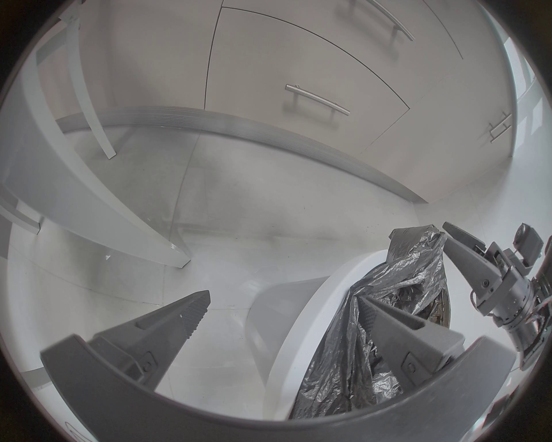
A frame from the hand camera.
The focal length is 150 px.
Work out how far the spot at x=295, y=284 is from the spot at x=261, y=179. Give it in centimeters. roughly 28.2cm
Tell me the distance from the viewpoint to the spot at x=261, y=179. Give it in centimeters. roughly 40.0cm
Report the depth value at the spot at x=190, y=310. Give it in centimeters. roughly 7.0cm
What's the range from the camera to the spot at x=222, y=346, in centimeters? roughly 22.7cm
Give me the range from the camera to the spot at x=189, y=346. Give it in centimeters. roughly 20.5cm
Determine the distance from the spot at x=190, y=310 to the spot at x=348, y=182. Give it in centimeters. roughly 62.2cm
